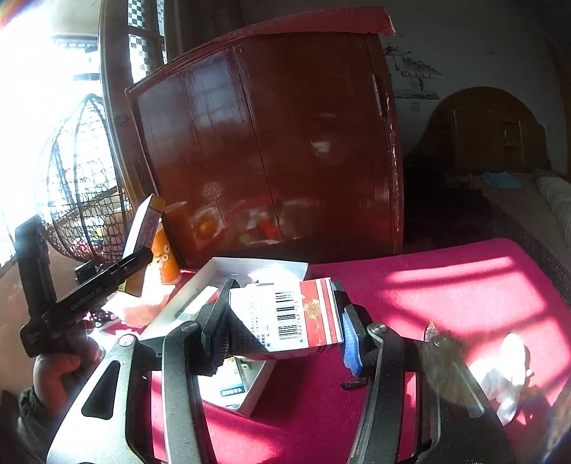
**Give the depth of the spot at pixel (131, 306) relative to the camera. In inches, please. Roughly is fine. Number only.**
14

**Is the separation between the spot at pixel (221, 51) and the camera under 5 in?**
No

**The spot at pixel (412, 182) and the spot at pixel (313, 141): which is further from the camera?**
spot at pixel (412, 182)

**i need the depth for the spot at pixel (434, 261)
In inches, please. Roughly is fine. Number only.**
15

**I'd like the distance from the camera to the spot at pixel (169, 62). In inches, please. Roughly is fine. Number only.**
12

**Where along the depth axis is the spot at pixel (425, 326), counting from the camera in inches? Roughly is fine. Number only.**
10

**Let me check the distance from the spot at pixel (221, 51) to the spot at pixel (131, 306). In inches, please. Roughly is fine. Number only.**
21

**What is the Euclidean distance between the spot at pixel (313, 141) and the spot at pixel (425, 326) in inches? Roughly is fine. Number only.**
14

